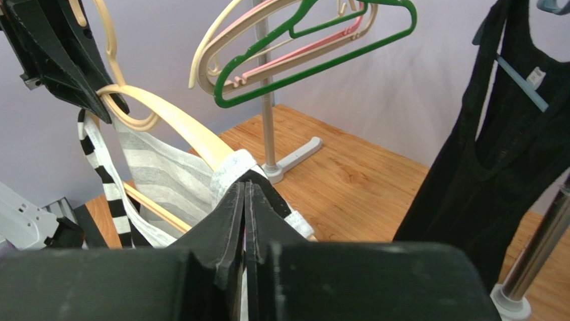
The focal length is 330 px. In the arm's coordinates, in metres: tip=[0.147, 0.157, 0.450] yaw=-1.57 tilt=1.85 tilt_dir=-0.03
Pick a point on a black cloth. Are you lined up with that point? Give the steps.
Black cloth: at (492, 172)
Going straight down, the gripper lands: below the picture
Error right in the picture ≈ 0.242 m
Error up in the picture ≈ 0.152 m
Picture right, in the arm's axes = (cos(yaw), sin(yaw)) = (cos(-1.57), sin(-1.57)) = (0.001, -1.000)
Picture up, in the arm's axes = (-sin(yaw), cos(yaw)) = (1.000, 0.001)
Move = error right × picture right + error up × picture up = 0.242 × (0.001, -1.000) + 0.152 × (1.000, 0.001) = (0.152, -0.242) m
Target = tip + move = (0.147, 0.157) + (0.152, -0.242) = (0.299, -0.085) m
Length of the move = √(0.152² + (-0.242)²) = 0.286 m
Lined up (within 0.02 m)? 0.286 ≥ 0.02, so no
